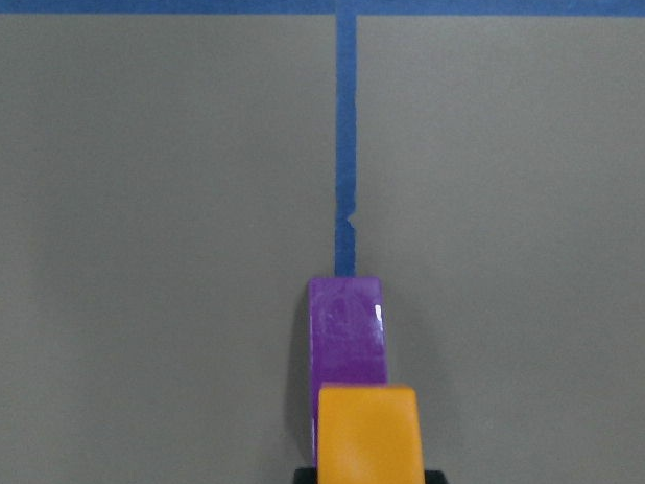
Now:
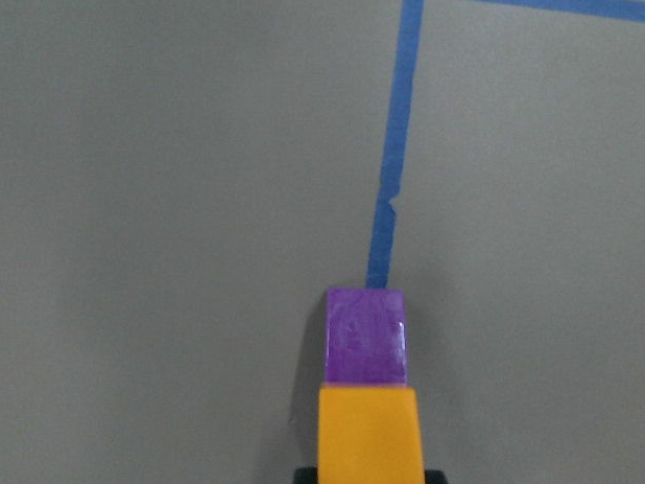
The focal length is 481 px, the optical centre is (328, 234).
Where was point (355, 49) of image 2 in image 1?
[297, 77]
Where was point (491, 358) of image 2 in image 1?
[458, 352]
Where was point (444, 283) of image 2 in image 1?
[407, 289]
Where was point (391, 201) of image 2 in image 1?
[349, 218]
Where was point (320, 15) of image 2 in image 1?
[260, 48]
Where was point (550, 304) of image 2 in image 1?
[508, 296]
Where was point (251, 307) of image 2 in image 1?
[230, 335]
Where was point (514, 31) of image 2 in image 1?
[446, 41]
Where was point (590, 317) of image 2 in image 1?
[546, 303]
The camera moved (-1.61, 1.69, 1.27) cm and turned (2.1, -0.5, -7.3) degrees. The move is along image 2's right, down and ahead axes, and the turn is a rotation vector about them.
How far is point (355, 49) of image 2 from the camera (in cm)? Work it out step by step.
Same point in image 1: (297, 77)
Lens distortion: small
Corrected for the turn = (297, 77) rotated by (-2.1, 0.5, 7.3) degrees = (320, 94)
Parallax in y = 94 − 49 = 45 px
Pixels from centre = 94 − 234 = -140 px
Depth = (focal length × move down − pixels from centre × move ahead) ÷ parallax = (481 × 1.69 − (-140) × 1.27) ÷ 45 = (812.89 − (-177.8)) ÷ 45 = 990.69 ÷ 45 = 22.0 cm
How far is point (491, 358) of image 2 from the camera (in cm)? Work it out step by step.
Same point in image 1: (458, 352)
Lens distortion: small
Corrected for the turn = (458, 352) rotated by (-2.1, 0.5, 7.3) degrees = (446, 387)
Parallax in x = 446 − 491 = -45 px
Pixels from centre = 446 − 328 = 118 px
Depth = (focal length × move right − pixels from centre × move ahead) ÷ parallax = (481 × (-1.61) − 118 × 1.27) ÷ (-45) = (-774.41 − 149.86) ÷ (-45) = -924.27 ÷ (-45) = 20.5 cm
